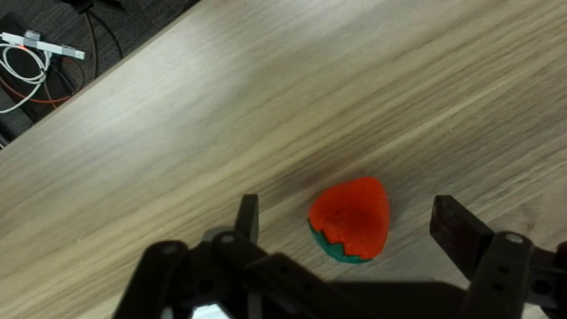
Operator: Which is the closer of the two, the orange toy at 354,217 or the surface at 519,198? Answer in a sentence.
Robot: Looking at the orange toy at 354,217 and the surface at 519,198, the camera sits closer to the orange toy at 354,217.
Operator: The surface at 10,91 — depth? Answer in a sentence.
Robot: The surface at 10,91 is at a depth of 1242 millimetres.
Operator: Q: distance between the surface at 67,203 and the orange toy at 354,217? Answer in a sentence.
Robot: The real-world distance between the surface at 67,203 and the orange toy at 354,217 is approximately 183 millimetres.
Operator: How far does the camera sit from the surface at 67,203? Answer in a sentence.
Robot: Along the camera's viewing axis, the surface at 67,203 is 212 millimetres out.
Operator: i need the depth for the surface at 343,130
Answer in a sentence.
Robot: The surface at 343,130 has a depth from the camera of 196 millimetres.
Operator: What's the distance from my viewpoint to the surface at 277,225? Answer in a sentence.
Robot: The surface at 277,225 lies at roughly 214 millimetres from the camera.
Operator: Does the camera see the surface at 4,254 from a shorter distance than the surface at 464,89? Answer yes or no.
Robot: No
